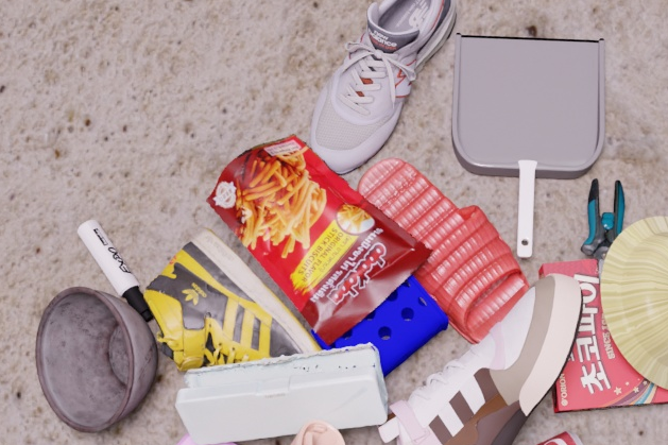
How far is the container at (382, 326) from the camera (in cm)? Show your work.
Edge pixels: (328, 348), (413, 275)
Real size across the line of sight: about 11.4 cm
Size in the image = sqrt((413 - 328)^2 + (348 - 275)^2) = 112 px
Focal length: about 970 px
Distance = focal length * real size / size in the image = 970 * 11.4 / 112 = 98.7 cm
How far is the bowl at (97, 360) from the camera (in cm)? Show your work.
Edge pixels: (97, 290), (97, 432)
Real size across the line of sight: about 14.5 cm
Size in the image = 432 - 290 = 142 px
Distance = focal length * real size / size in the image = 970 * 14.5 / 142 = 99.0 cm
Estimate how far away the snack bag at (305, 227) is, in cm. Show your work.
Edge pixels: (239, 155), (381, 303)
Real size across the line of sight: about 20.5 cm
Size in the image = sqrt((381 - 239)^2 + (303 - 155)^2) = 205 px
Distance = focal length * real size / size in the image = 970 * 20.5 / 205 = 97.0 cm
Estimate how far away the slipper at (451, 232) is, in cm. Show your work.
Edge pixels: (381, 160), (499, 321)
Real size across the line of sight: about 20.8 cm
Size in the image = sqrt((499 - 381)^2 + (321 - 160)^2) = 200 px
Distance = focal length * real size / size in the image = 970 * 20.8 / 200 = 100.9 cm
